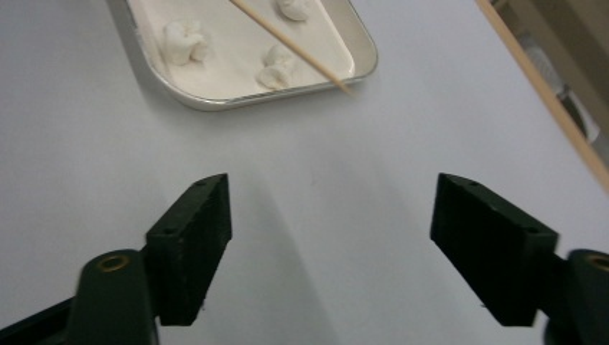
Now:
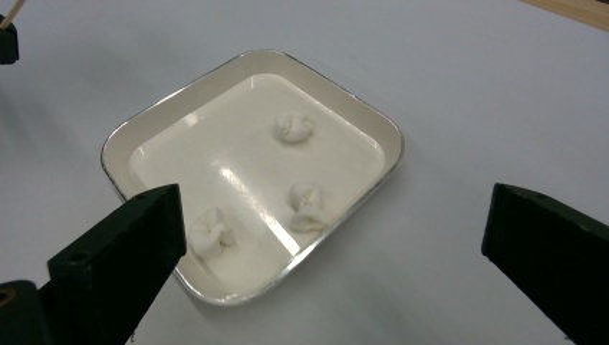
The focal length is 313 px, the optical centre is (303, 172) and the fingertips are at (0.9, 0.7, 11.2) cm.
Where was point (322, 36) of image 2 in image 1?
out of view
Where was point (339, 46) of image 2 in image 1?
out of view
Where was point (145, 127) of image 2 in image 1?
out of view
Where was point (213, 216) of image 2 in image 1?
[196, 24]
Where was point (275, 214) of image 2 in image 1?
[245, 62]
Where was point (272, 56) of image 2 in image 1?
out of view
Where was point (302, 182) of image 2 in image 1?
[284, 48]
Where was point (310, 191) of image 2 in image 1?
[289, 57]
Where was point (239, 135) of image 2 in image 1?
out of view
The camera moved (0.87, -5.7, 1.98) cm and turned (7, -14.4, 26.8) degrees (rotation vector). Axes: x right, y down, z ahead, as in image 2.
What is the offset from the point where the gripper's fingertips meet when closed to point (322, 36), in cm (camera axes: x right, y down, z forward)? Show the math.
Match in image 1: out of view, so can't triangulate
Depth ≈ 28.4 cm
Right of the camera = (x - centre x) * depth / focal length = (322 - 303) * 28.4 / 313 = 1.7 cm
Down from the camera = (y - centre y) * depth / focal length = (36 - 172) * 28.4 / 313 = -12.3 cm
Offset = (right, down, depth) - fingertips = (1.7, -12.3, 28.4) - (0.9, 0.7, 11.2) = (0.8, -13.0, 17.2) cm
Between the fingers? no
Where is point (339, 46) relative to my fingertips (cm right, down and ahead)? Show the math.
Match in image 1: out of view, so can't triangulate
Depth ≈ 27.3 cm
Right of the camera = (x - centre x) * depth / focal length = (339 - 303) * 27.3 / 313 = 3.1 cm
Down from the camera = (y - centre y) * depth / focal length = (46 - 172) * 27.3 / 313 = -11.0 cm
Offset = (right, down, depth) - fingertips = (3.1, -11.0, 27.3) - (0.9, 0.7, 11.2) = (2.2, -11.7, 16.1) cm
Between the fingers? no
